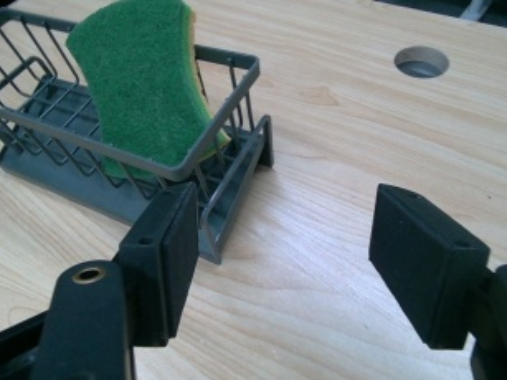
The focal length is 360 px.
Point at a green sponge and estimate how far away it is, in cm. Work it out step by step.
Position in the image: (131, 43)
Edge pixels: (91, 92), (196, 75)
Apparent size = √((196 − 91)² + (92 − 75)²) = 106 px
Actual size ≈ 6.5 cm
Distance from the camera = focal length × actual size / apparent size = 360 × 6.5 / 106 = 22.1 cm
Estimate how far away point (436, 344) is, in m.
0.076
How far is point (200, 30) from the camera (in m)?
0.418
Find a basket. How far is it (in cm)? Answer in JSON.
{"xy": [4, 111], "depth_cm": 22.4}
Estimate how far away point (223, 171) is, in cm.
24.5
